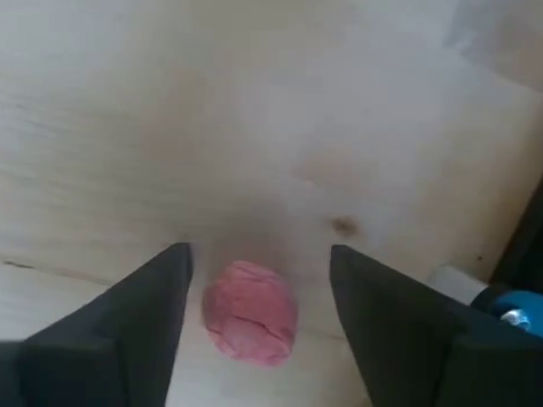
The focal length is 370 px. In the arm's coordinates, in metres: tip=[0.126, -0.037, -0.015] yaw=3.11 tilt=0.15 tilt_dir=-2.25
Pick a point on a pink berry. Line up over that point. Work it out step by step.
Pink berry: at (251, 313)
Where the gripper would land: (268, 263)
Error right in the image ≈ -0.008 m
Error up in the image ≈ -0.004 m
Image right, in the arm's axes = (cos(yaw), sin(yaw)) = (cos(3.11), sin(3.11)) = (-1.000, 0.032)
Image up, in the arm's axes = (-sin(yaw), cos(yaw)) = (-0.032, -1.000)
Move = error right * image right + error up * image up = -0.008 * (-1.000, 0.032) + (-0.004) * (-0.032, -1.000) = (0.008, 0.004) m
Target = tip + move = (0.126, -0.037) + (0.008, 0.004) = (0.134, -0.033) m
Distance to move = sqrt(0.008^2 + 0.004^2) = 0.009 m
Lined up to begin with (within 0.02 m)? 0.009 < 0.02, so yes
